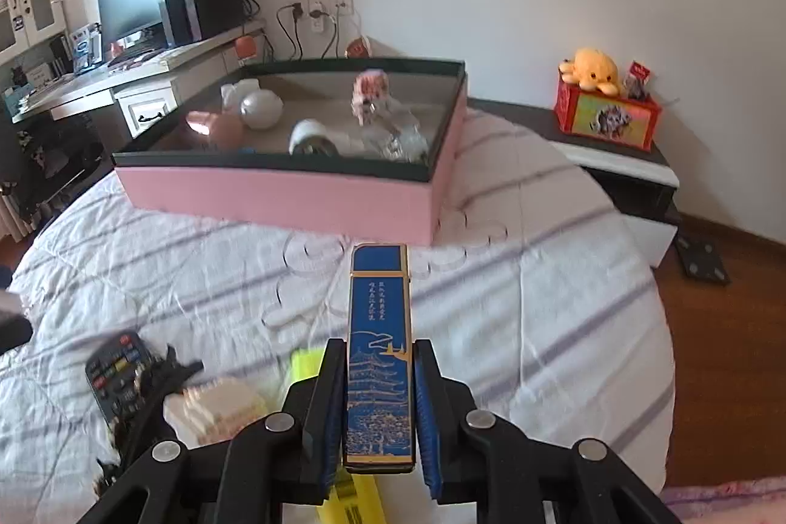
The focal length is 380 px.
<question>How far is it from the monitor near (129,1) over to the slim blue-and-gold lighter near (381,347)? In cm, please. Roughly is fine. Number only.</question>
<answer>183</answer>
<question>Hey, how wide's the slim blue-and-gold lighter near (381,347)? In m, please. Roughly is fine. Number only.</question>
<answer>0.02</answer>
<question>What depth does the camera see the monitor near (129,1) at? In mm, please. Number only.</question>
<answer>1060</answer>
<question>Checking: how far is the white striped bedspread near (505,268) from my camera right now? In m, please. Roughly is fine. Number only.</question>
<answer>0.21</answer>
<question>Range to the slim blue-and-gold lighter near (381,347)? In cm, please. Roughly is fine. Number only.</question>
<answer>11</answer>
